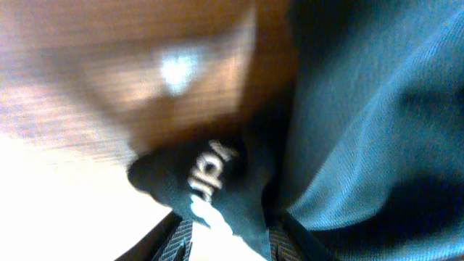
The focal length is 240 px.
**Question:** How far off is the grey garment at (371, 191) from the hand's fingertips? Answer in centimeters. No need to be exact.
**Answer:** 5

